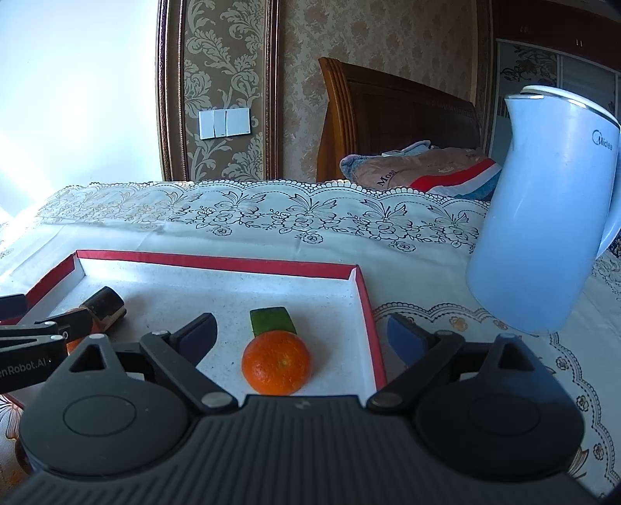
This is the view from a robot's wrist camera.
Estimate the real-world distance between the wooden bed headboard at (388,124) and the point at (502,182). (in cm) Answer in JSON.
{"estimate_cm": 111.3}
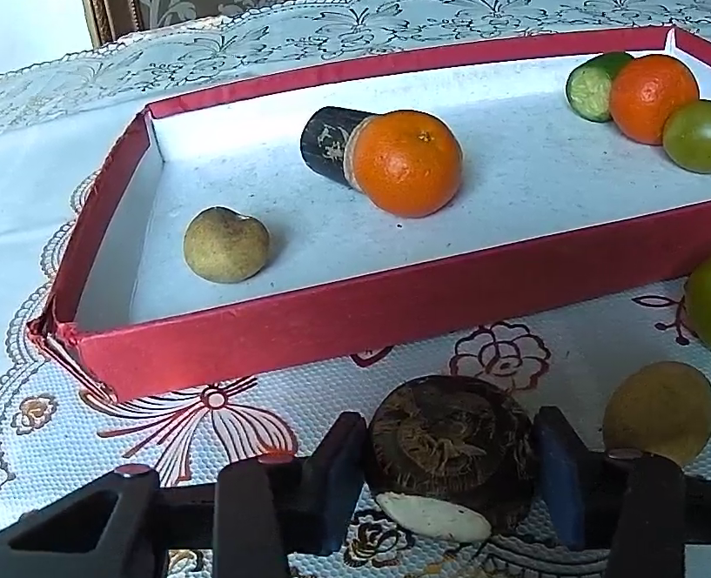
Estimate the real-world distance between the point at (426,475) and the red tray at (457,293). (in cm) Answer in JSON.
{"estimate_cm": 6.9}
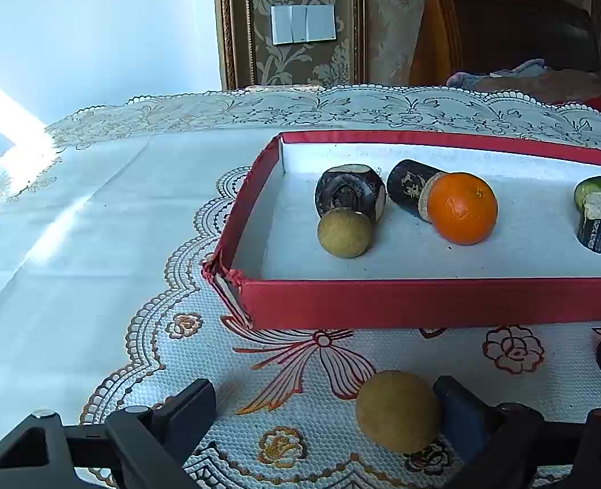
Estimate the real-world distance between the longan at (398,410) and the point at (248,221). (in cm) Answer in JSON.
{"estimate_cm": 14.6}
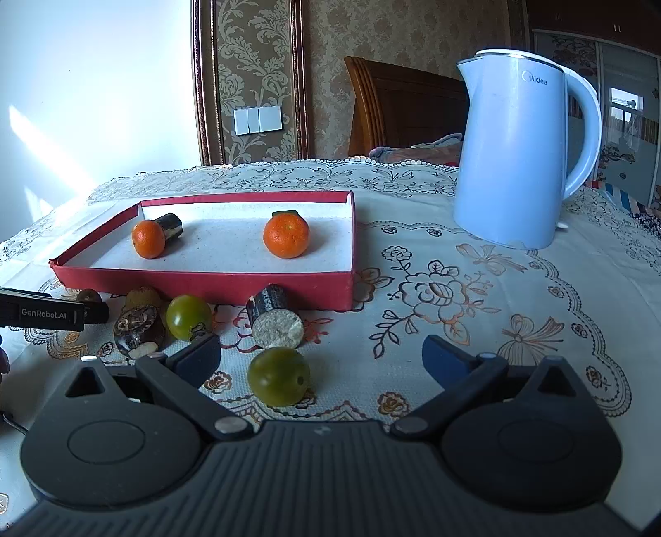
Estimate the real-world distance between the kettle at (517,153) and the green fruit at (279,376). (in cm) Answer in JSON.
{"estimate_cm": 32.2}
